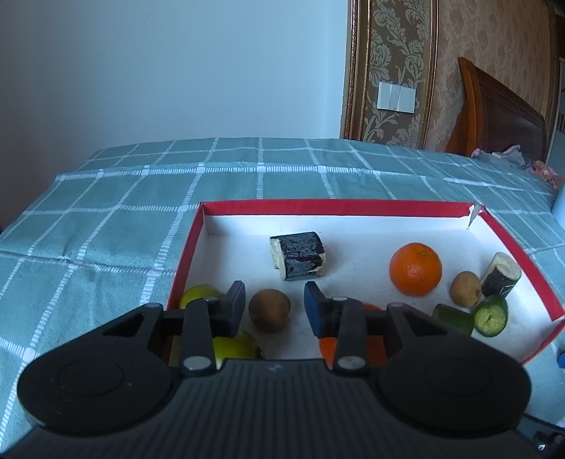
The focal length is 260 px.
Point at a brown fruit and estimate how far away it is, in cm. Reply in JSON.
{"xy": [269, 310], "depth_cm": 15.4}
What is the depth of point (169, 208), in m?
0.29
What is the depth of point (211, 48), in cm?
57.6
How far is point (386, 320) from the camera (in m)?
0.09
